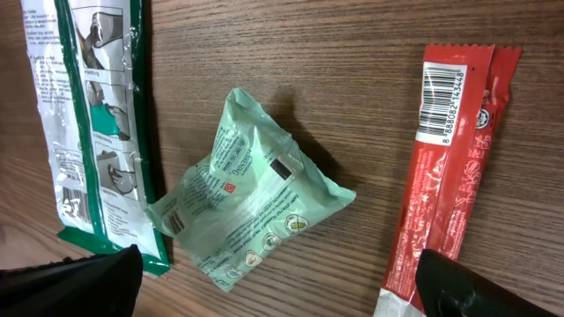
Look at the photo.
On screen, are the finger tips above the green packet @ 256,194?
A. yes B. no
B
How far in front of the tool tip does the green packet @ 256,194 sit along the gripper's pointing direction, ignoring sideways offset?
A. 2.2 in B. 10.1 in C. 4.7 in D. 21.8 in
A
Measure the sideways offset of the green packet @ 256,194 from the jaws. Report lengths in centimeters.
1.2 cm to the left.
